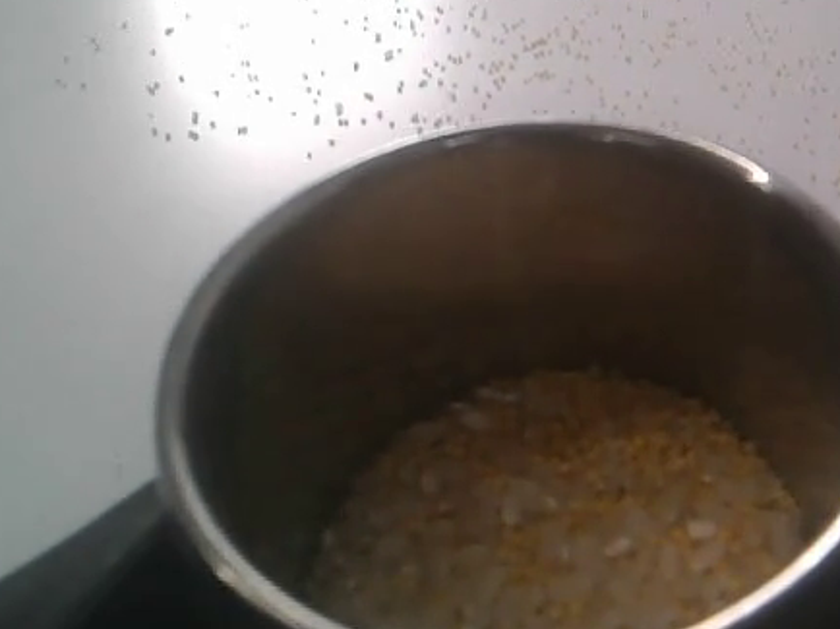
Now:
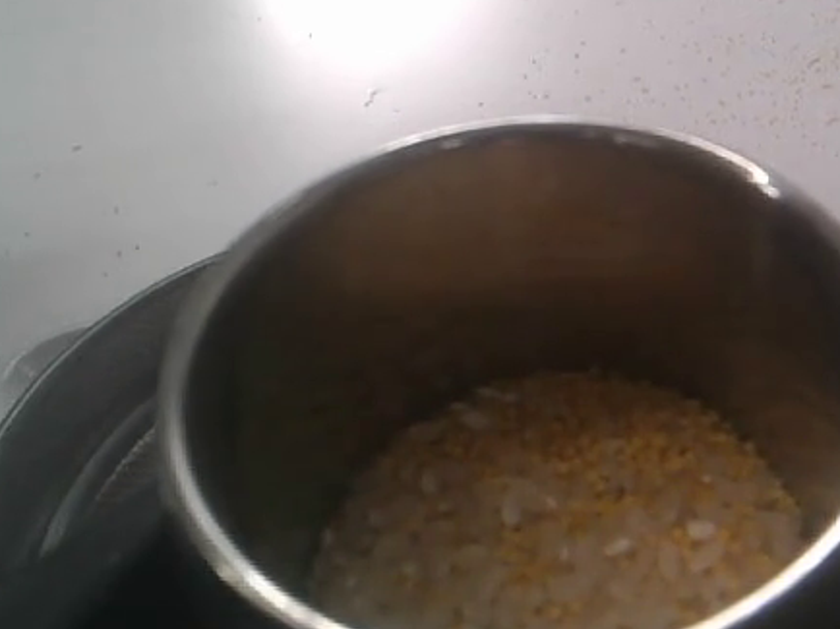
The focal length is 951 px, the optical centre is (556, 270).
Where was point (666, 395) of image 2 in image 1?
moved
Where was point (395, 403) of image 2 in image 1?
moved
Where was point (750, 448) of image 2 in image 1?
moved
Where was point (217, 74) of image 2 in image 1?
out of view
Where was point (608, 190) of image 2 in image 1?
moved
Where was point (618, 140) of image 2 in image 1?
moved
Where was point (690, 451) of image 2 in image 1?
moved
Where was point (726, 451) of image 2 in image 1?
moved
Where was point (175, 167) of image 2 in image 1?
out of view
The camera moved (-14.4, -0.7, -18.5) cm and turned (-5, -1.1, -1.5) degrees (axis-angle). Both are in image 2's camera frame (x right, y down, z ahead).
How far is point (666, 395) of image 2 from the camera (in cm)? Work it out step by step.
Match in image 1: it moved, so can't triangulate
Depth by eye ≈ 13.7 cm
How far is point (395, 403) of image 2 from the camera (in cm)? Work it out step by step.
Match in image 1: it moved, so can't triangulate
Depth by eye ≈ 13.7 cm
